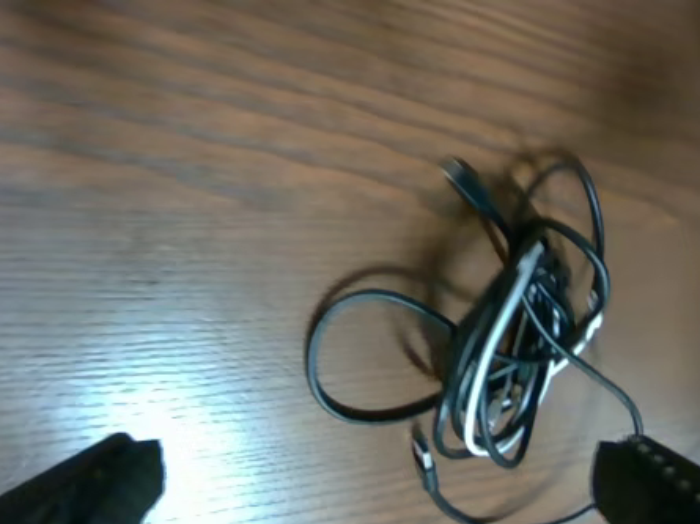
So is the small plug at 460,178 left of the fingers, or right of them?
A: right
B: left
A
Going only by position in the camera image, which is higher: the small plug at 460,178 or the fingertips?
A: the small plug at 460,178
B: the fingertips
A
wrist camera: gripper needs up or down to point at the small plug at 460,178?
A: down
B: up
B
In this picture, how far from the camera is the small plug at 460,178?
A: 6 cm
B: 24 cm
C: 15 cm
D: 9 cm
B
